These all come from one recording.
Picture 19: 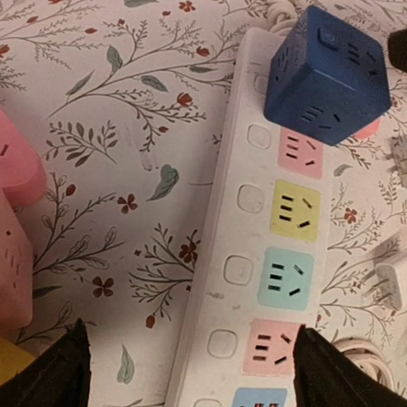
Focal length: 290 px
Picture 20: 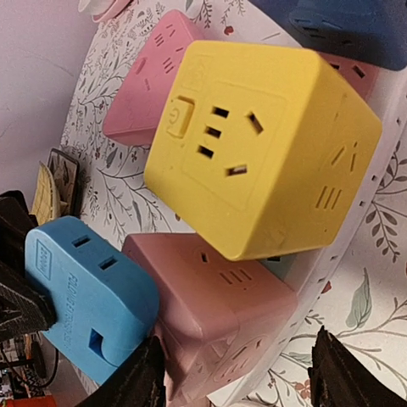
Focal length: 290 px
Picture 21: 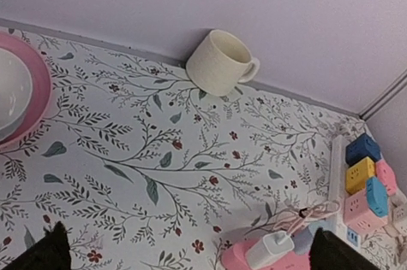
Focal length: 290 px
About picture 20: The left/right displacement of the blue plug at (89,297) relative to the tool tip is 5 cm left.
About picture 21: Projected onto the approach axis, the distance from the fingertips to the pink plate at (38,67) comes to 28 cm.
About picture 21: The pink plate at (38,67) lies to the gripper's left.
